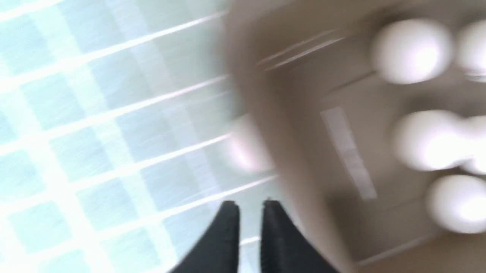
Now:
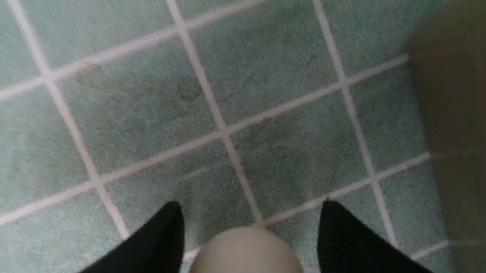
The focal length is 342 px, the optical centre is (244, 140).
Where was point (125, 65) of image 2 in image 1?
[191, 33]
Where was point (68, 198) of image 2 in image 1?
[156, 103]
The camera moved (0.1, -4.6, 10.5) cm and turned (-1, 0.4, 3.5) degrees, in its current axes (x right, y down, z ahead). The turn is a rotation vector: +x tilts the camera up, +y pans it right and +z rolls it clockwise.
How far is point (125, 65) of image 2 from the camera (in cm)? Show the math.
In image 1: (191, 33)
Lens distortion: small
Without the rotation = (191, 33) rotated by (1, -0.4, -3.5) degrees = (182, 30)
Shift in x = 182 − 125 = 57 px
Pixels from centre = 182 − 244 = -62 px
Depth = (focal length × move right − pixels from centre × move ahead) / shift = (342 × 0.1 − (-62) × 10.5) / 57 = (34.2 − (-651)) / 57 = 685.2 / 57 = 12.0 cm
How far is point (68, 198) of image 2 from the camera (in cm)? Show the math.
In image 1: (156, 103)
Lens distortion: small
Without the rotation = (156, 103) rotated by (1, -0.4, -3.5) degrees = (151, 102)
Shift in y = 102 − 198 = -96 px
Pixels from centre = 102 − 140 = -38 px
Depth = (focal length × move down − pixels from centre × move ahead) / shift = (342 × (-4.6) − (-38) × 10.5) / (-96) = (-1573.2 − (-399)) / (-96) = -1174.2 / (-96) = 12.2 cm
